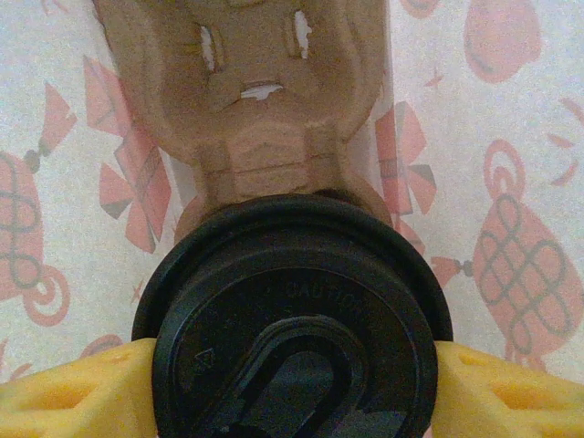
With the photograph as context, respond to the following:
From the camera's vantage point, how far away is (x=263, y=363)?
0.076 meters

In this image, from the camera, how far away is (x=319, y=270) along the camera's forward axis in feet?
0.248

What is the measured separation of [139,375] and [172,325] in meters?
0.014

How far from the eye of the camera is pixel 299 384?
78 mm

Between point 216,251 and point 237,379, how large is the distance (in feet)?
0.096

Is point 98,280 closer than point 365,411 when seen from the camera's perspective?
No

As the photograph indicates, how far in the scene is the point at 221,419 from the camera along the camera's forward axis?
80 mm

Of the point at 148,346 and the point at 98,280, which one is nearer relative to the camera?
the point at 148,346

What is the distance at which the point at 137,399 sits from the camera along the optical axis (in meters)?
0.077

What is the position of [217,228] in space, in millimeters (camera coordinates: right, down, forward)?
(-18, 2, 87)

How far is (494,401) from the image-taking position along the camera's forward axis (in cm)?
6.3

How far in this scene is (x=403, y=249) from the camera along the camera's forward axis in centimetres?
8.9

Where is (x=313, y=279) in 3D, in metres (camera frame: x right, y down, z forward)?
(0.005, 0.012, 0.076)

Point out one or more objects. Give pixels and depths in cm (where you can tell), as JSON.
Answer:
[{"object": "brown pulp cup carrier", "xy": [265, 100]}, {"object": "takeout coffee", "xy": [292, 328], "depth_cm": 7.4}]

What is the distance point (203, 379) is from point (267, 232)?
3.6 centimetres

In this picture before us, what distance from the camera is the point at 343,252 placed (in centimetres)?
7.7

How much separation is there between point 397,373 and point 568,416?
3.0 centimetres
